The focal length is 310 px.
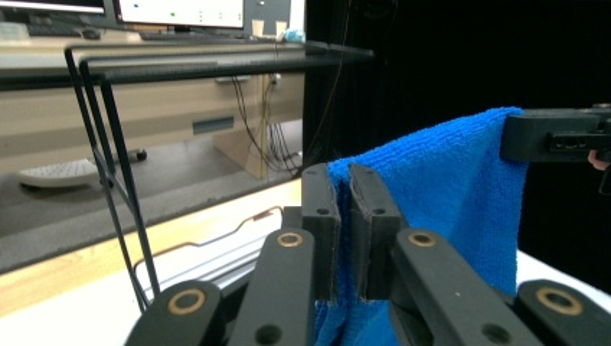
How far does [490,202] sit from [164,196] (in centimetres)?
161.0

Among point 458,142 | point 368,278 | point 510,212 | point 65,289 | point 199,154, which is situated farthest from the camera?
point 199,154

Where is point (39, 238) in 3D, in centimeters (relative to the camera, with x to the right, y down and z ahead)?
(-105.8, 26.5, 123.7)

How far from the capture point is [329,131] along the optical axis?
1476mm

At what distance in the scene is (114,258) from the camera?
1.340 ft

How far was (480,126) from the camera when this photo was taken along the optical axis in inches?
6.10

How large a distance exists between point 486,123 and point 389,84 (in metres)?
1.349

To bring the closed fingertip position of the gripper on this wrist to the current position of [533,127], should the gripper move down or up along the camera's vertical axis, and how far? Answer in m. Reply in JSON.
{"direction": "up", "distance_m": 0.029}

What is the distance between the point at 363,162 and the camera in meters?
0.114

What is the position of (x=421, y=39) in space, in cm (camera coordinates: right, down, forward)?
(47.4, -53.7, 125.5)

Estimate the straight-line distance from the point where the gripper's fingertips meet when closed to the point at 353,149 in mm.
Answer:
1522

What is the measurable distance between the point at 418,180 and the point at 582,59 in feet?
3.740

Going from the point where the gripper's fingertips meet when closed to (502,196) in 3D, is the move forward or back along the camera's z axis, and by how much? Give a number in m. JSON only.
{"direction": "forward", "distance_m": 0.057}

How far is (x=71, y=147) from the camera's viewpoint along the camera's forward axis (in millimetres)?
1162

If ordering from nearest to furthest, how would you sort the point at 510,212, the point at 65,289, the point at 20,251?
the point at 510,212
the point at 65,289
the point at 20,251

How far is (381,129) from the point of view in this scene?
151.0 centimetres

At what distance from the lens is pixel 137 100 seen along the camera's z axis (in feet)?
4.070

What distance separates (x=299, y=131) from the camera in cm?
200.4

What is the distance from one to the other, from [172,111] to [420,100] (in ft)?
3.496

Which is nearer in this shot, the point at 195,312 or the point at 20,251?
the point at 195,312

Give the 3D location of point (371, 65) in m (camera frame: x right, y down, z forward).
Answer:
(0.309, -0.495, 1.443)

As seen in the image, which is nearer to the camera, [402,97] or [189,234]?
[189,234]

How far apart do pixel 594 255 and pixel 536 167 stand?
0.326 m

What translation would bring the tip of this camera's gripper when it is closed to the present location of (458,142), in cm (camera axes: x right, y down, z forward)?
(5.8, -2.0, 2.7)

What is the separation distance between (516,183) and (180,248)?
1.260 ft

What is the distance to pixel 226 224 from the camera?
489mm
